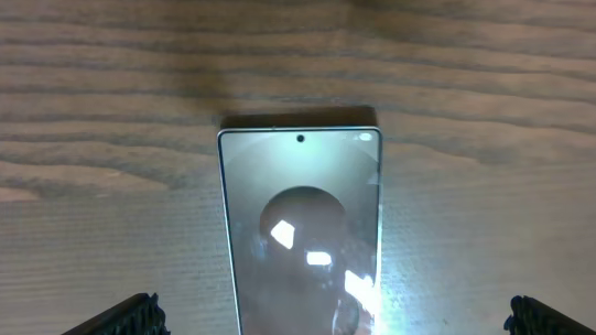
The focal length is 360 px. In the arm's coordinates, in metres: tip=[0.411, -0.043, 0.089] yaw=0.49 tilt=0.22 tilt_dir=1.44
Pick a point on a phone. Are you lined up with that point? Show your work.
Phone: at (301, 172)
Where the gripper would land: (318, 208)
Error right in the picture ~ -0.008 m
Error up in the picture ~ 0.019 m
Picture right, in the arm's axes = (cos(yaw), sin(yaw)) = (cos(0.49), sin(0.49)) = (0.882, 0.471)
Picture up, in the arm's axes = (-sin(yaw), cos(yaw)) = (-0.471, 0.882)
Move = error right * picture right + error up * picture up = -0.008 * (0.882, 0.471) + 0.019 * (-0.471, 0.882) = (-0.016, 0.013) m
Goal = tip + move = (0.411, -0.043) + (-0.016, 0.013) = (0.395, -0.030) m
Distance to move = sqrt((-0.016)**2 + 0.013**2) = 0.021 m
Lined up (within 0.02 m)? 0.021 >= 0.02, so no
